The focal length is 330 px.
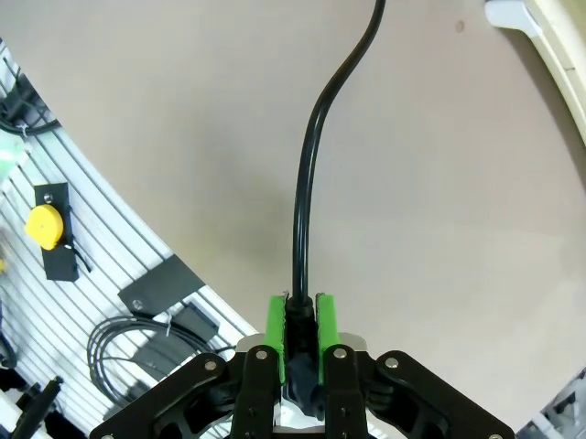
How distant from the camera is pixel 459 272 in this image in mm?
317

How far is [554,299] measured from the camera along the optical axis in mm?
343

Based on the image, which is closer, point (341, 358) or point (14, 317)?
point (341, 358)

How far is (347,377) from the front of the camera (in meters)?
0.088

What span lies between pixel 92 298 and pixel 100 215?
0.135m

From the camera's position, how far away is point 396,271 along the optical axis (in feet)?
1.015

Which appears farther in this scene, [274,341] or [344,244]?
[344,244]

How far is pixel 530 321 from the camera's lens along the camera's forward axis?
34.6 cm

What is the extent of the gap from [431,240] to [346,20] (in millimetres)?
221

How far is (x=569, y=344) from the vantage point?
0.371 m

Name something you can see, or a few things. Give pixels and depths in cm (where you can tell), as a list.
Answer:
- thin black cable [307, 175]
- white slotted panel [83, 303]: 43.8 cm

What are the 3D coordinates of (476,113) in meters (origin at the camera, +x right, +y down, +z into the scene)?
(0.180, -0.111, 0.280)

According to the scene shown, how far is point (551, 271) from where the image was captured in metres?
0.332

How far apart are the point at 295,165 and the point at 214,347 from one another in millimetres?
327

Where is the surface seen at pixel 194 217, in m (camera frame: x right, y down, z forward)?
(-0.087, -0.008, 0.282)

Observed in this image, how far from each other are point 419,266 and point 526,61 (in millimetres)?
262

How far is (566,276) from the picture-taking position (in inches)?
13.29
